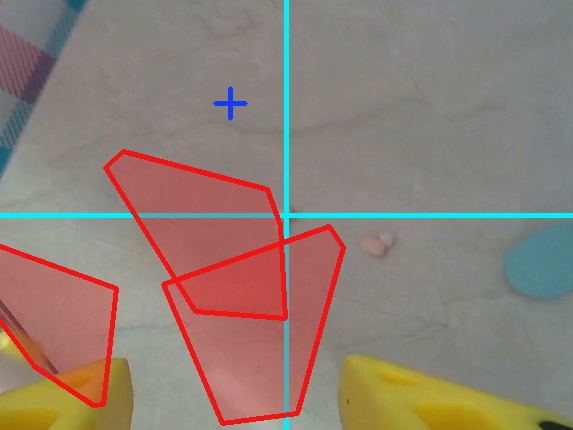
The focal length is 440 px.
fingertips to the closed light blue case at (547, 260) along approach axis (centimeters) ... 17.2
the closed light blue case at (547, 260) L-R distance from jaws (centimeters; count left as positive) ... -20.6
